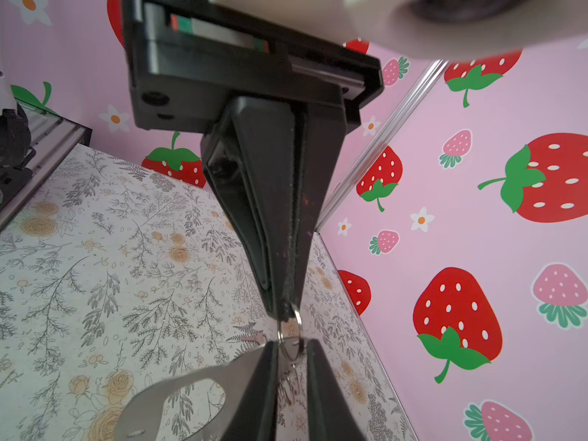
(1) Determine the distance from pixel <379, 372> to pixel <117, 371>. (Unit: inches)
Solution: 20.3 inches
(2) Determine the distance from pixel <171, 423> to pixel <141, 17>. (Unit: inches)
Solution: 14.9 inches
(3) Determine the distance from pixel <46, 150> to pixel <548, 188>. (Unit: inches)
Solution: 38.1 inches
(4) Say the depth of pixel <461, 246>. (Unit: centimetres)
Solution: 56.5 centimetres
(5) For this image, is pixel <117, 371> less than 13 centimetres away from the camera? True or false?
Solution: false
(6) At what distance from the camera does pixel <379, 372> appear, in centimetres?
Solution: 57.5 centimetres
